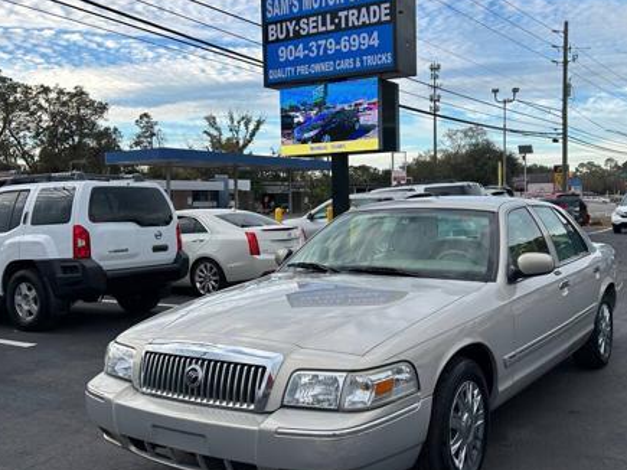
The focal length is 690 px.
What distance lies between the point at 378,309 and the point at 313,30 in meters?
11.0

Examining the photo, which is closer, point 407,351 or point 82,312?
point 407,351

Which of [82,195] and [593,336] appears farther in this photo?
[82,195]

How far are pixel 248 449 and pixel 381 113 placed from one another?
10747 millimetres

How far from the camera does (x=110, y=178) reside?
896cm

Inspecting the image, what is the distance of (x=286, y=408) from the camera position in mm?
3045

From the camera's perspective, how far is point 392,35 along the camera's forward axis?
500 inches

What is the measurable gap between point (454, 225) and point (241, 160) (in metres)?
34.4

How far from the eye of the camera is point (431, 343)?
3341mm

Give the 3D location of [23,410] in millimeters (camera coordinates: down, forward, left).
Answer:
(1337, 5464, 2203)

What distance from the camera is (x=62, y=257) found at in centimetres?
825

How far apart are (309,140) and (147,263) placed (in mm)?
6008

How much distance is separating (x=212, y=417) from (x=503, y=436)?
218 centimetres

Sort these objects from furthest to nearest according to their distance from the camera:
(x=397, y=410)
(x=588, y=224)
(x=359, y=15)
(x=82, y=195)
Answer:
(x=588, y=224)
(x=359, y=15)
(x=82, y=195)
(x=397, y=410)

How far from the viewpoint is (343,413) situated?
298 centimetres

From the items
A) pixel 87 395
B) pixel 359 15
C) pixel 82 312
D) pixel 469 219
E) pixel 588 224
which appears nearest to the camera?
pixel 87 395

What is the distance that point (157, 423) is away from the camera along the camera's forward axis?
328cm

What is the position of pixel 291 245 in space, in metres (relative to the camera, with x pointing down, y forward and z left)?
(0.17, 11.30, 0.34)

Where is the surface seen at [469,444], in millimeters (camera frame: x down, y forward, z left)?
(1117, 3651, -830)

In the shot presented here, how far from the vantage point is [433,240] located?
180 inches

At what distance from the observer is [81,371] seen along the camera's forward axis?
658 cm

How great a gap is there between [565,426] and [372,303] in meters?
1.87
